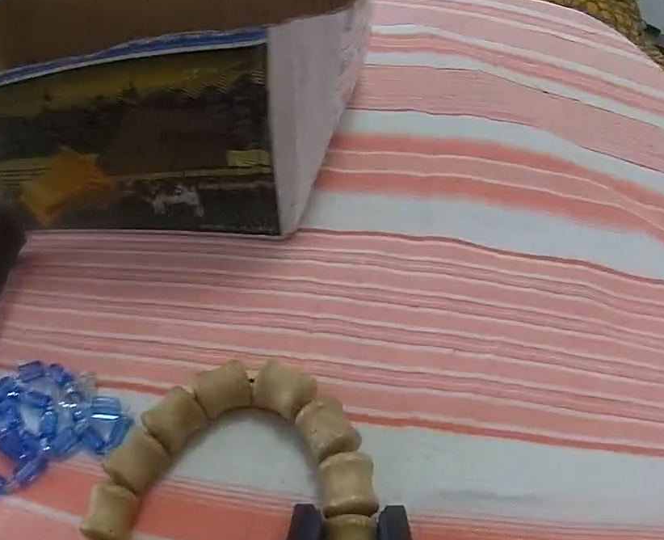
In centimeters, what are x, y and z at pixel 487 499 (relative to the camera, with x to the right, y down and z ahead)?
(4.3, 6.1, 12.0)

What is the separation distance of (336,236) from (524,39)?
35.1 centimetres

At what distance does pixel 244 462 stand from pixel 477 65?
32.4 cm

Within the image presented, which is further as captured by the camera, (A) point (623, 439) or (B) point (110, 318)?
(B) point (110, 318)

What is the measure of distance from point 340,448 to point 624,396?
0.099 metres

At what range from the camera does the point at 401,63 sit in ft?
1.085

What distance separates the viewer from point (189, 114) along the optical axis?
0.521 ft

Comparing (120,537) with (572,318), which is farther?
(572,318)

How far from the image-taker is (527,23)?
466 millimetres

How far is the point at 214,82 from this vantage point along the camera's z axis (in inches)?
5.88

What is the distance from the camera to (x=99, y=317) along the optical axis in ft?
0.554

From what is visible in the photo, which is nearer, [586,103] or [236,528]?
[236,528]

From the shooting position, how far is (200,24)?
315 mm

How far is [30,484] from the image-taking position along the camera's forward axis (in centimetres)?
12.2

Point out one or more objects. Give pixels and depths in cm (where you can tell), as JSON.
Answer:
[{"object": "tan wooden bead bracelet", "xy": [162, 456]}, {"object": "open cardboard box", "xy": [114, 96], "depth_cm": 15.4}]

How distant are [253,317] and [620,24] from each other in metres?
2.121

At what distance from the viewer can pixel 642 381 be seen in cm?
14.7

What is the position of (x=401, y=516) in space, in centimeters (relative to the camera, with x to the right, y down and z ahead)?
(1.7, 5.7, 10.5)
